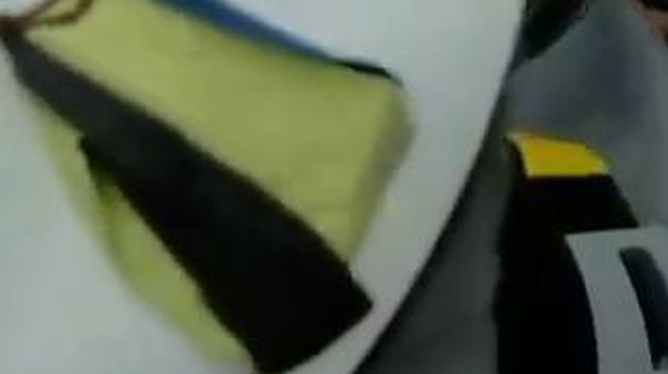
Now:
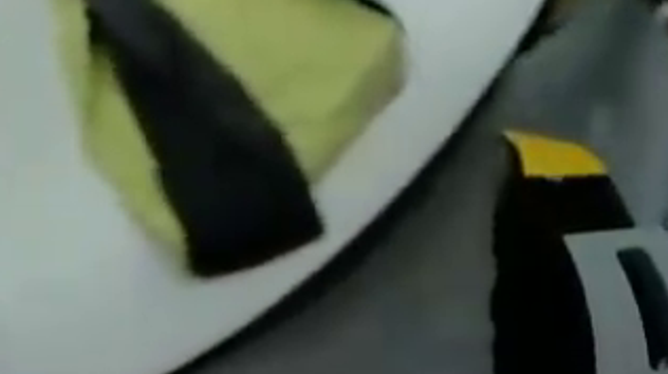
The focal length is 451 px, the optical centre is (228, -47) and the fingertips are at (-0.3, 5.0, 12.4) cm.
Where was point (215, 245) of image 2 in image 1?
[274, 349]
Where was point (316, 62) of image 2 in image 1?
[322, 142]
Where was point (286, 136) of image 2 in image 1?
[313, 225]
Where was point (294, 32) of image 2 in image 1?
[292, 113]
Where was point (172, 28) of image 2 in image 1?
[169, 138]
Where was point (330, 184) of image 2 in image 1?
[366, 258]
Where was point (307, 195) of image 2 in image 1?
[349, 277]
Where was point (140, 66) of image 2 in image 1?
[150, 189]
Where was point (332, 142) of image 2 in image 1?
[358, 219]
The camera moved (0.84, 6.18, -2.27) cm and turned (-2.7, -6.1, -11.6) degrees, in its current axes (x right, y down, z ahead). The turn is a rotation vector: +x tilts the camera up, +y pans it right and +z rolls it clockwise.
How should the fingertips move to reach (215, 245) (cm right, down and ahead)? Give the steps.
In image 1: (274, 349)
Lens distortion: too large to triangulate
Estimated depth: about 22.0 cm
Right of the camera: about -0.7 cm
Down from the camera: about 16.9 cm
Offset = (right, down, depth) - fingertips = (-0.7, 16.9, 22.0) - (-0.3, 5.0, 12.4) = (-0.4, 11.9, 9.6) cm
Is that point where the fingertips would close? no
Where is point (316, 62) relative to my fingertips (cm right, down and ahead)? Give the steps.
In image 1: (322, 142)
Lens distortion: too large to triangulate
Estimated depth: about 35.4 cm
Right of the camera: about 7.2 cm
Down from the camera: about 8.9 cm
Offset = (right, down, depth) - fingertips = (7.2, 8.9, 35.4) - (-0.3, 5.0, 12.4) = (7.5, 3.9, 23.0) cm
Is that point where the fingertips would close? no
